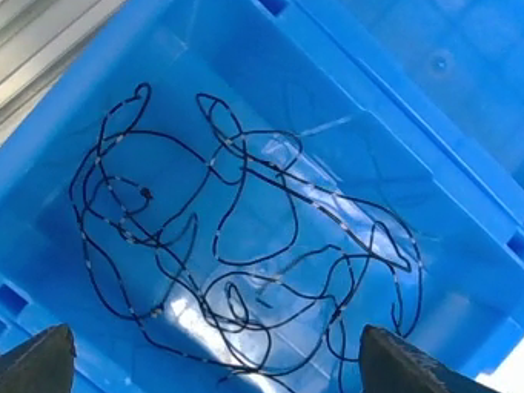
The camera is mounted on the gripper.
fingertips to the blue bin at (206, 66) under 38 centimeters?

Yes

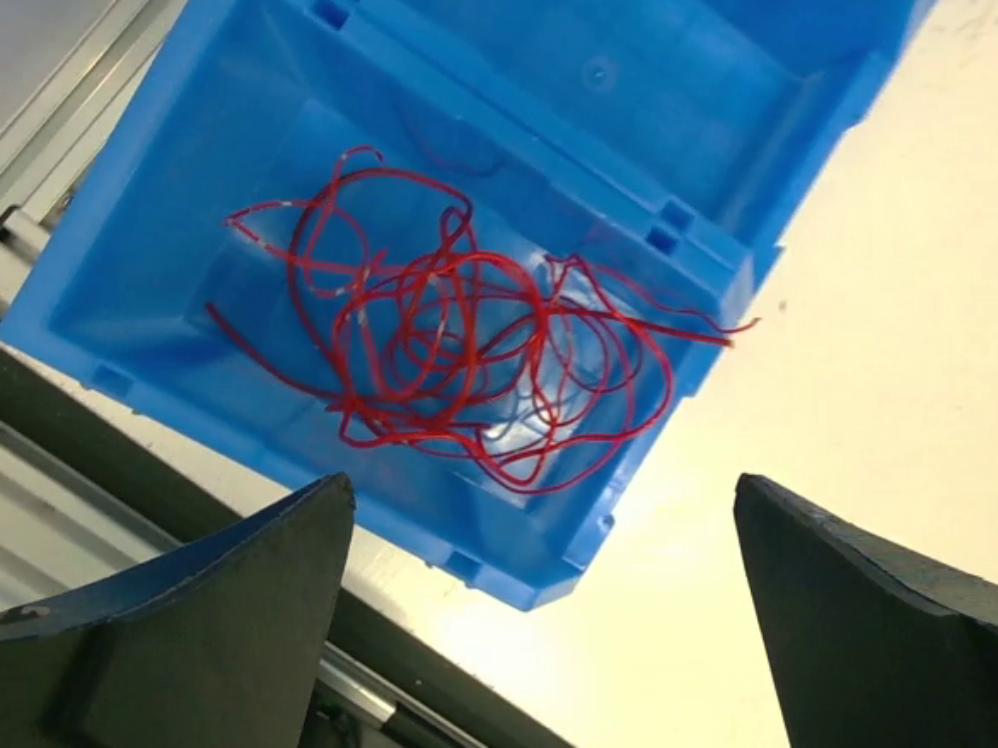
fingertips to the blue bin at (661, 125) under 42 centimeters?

Yes

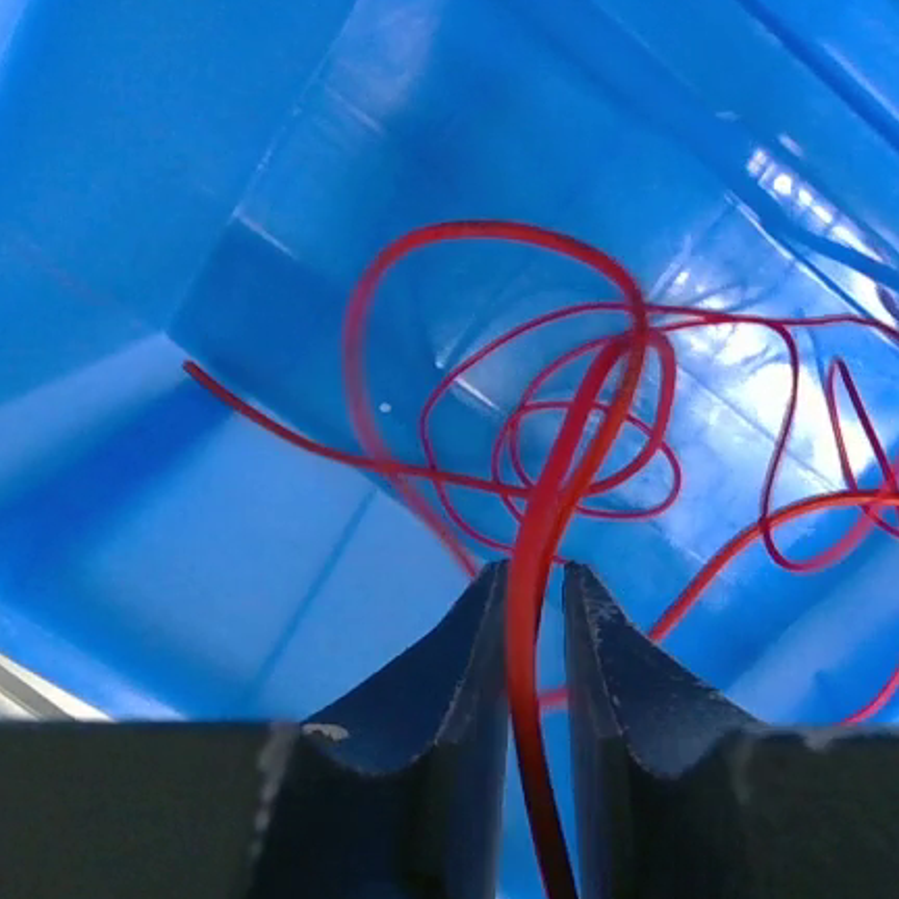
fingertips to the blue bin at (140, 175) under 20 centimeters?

Yes

